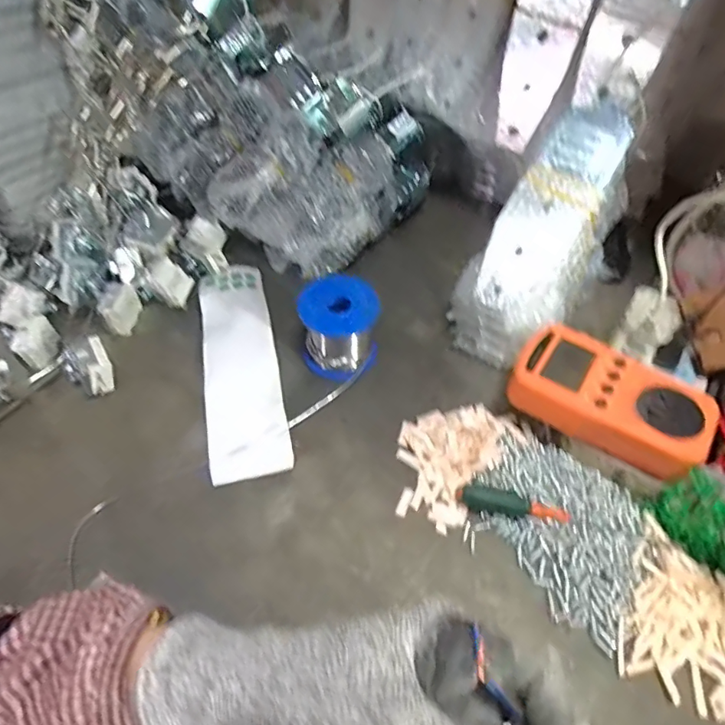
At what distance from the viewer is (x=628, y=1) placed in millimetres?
363

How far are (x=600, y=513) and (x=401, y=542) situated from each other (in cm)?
13.9

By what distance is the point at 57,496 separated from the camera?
0.38 meters

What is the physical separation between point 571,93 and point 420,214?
199mm

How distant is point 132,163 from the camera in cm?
45.7

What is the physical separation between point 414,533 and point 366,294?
184 millimetres

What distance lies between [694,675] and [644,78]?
41.0cm

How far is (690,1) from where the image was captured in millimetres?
347

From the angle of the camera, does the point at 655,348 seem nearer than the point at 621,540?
No

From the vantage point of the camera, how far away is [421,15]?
0.45m

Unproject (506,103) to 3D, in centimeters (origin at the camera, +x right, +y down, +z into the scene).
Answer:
(12.6, -22.7, 43.7)

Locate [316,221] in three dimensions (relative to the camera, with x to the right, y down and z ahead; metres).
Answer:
(-0.041, -0.127, 0.452)

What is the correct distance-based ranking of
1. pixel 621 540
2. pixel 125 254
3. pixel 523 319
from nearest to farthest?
pixel 621 540, pixel 523 319, pixel 125 254

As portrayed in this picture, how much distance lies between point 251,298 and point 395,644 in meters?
0.35

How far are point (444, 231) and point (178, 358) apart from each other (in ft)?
1.02

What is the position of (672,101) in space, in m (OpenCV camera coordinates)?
(0.289, -0.243, 0.465)

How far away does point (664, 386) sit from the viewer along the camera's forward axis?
34.1cm

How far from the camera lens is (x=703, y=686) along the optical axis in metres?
0.29

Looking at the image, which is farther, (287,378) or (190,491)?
(287,378)

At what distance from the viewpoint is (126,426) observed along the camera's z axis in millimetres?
399

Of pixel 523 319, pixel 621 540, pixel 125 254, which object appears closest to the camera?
pixel 621 540

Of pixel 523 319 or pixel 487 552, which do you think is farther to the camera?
pixel 523 319

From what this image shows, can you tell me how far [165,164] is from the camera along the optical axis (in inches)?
18.52
